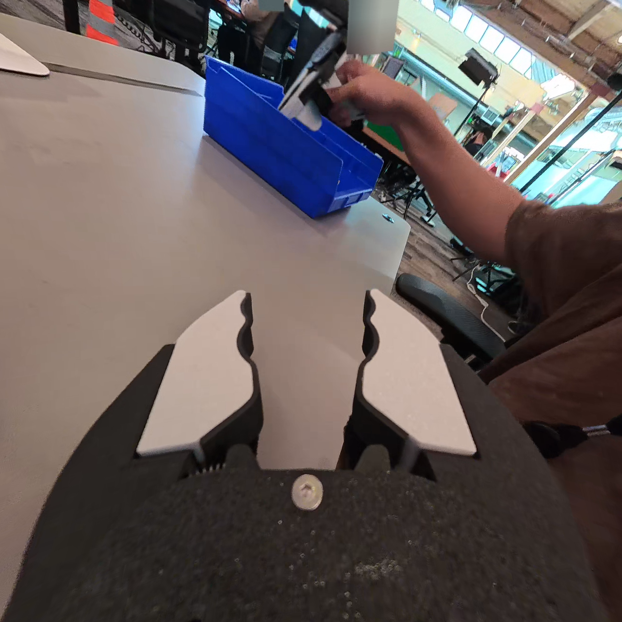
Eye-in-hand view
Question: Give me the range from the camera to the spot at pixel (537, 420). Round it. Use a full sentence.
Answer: The spot at pixel (537, 420) has a depth from the camera of 9 in.

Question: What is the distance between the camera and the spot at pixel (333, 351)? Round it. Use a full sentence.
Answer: The spot at pixel (333, 351) has a depth from the camera of 10 in.

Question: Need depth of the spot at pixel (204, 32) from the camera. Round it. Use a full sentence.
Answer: The image puts the spot at pixel (204, 32) at a depth of 90 in.

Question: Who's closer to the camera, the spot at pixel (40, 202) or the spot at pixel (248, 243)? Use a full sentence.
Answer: Weighing the spot at pixel (40, 202) against the spot at pixel (248, 243) for camera distance, the nearer is the spot at pixel (40, 202).

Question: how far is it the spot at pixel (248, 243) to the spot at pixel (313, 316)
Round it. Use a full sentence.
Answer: The straight-line distance between the spot at pixel (248, 243) and the spot at pixel (313, 316) is 5 in.

